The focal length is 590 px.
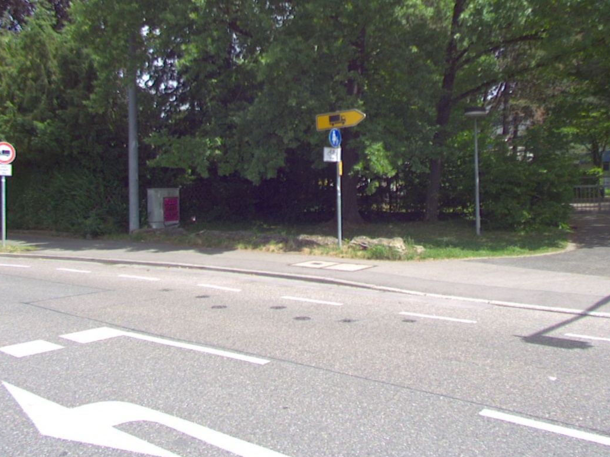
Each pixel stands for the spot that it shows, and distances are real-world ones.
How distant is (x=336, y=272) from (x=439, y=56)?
8113 mm

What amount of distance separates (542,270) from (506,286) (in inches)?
74.8

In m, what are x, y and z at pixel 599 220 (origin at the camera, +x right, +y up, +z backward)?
(10.58, 0.29, -21.56)

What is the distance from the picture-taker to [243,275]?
37.3ft

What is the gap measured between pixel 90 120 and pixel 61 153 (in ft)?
4.99

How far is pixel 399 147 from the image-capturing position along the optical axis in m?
15.4

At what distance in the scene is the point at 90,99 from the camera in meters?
15.6

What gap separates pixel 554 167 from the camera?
18.3 m

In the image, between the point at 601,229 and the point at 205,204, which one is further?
the point at 205,204

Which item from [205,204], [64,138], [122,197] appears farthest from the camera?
[205,204]

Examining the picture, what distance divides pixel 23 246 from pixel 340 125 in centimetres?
1025

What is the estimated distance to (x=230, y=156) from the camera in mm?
20302

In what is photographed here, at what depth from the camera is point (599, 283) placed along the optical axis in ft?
31.2

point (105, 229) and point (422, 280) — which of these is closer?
point (422, 280)

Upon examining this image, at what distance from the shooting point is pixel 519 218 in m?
16.8

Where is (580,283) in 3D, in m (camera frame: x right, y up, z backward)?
(4.38, -0.85, -9.61)

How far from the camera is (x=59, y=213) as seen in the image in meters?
19.4

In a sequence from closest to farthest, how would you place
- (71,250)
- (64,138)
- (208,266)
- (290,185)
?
(208,266)
(71,250)
(64,138)
(290,185)

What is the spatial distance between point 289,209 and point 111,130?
676 cm

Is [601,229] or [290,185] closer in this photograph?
[601,229]

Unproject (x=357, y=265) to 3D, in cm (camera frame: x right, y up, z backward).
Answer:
(104, -70, -1187)

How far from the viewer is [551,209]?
56.5 ft

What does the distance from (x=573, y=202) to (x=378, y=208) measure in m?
6.64
